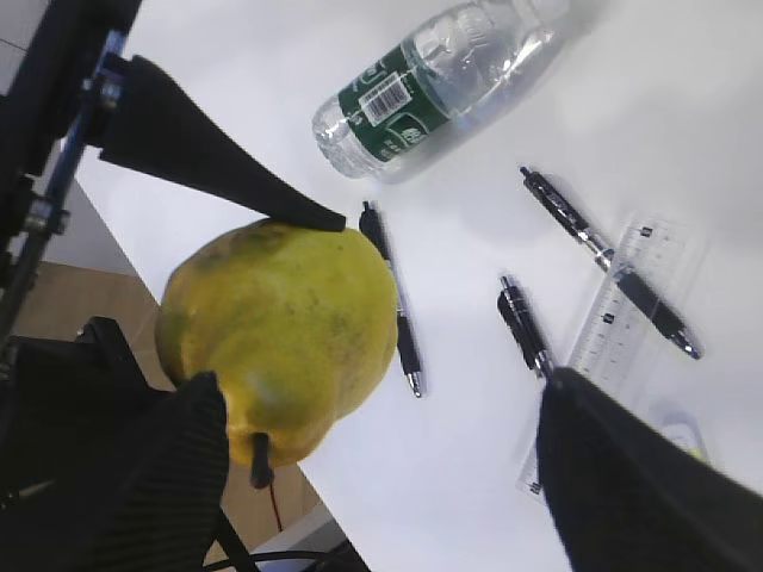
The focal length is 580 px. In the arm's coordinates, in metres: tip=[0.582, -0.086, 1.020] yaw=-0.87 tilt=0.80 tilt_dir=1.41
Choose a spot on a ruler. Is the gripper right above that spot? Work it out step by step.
Ruler: pixel (652, 244)
Spot straight below the gripper: (616, 362)
Offset right in the picture: about 0.022 m
Offset up in the picture: about 0.063 m
Picture right, in the arm's axes = (cos(yaw), sin(yaw)) = (cos(-0.87), sin(-0.87)) = (0.645, -0.764)
Picture up, in the arm's axes = (-sin(yaw), cos(yaw)) = (0.764, 0.645)
Move = offset right * picture right + offset up * picture up = 0.022 * (0.645, -0.764) + 0.063 * (0.764, 0.645) = (0.062, 0.024) m
Goal = tip + move = (0.582, -0.086) + (0.062, 0.024) = (0.644, -0.062) m
Distance to move = sqrt(0.062^2 + 0.024^2) = 0.066 m
Lined up (within 0.02 m)? 0.066 >= 0.02, so no
